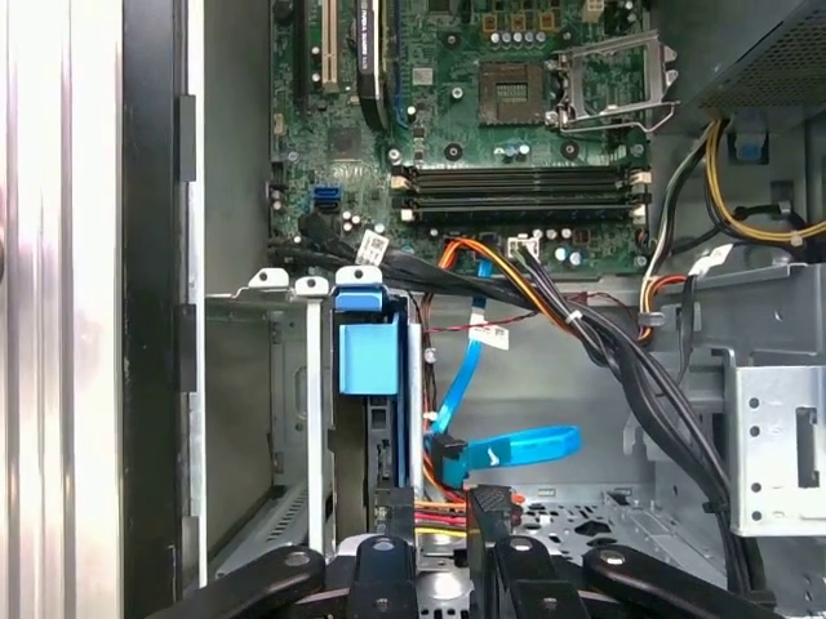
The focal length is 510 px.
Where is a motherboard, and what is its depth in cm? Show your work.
Position in the image: (422, 134)
Edges: (271, 139), (647, 139)
Span in pixels = 647 − 271 = 376 px
True span ≈ 24.3 cm
Distance = focal length × true span ÷ span in pixels = 510 × 24.3 ÷ 376 = 33.0 cm
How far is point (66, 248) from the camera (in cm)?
36.1
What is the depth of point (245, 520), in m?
0.273
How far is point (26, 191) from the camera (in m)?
0.362
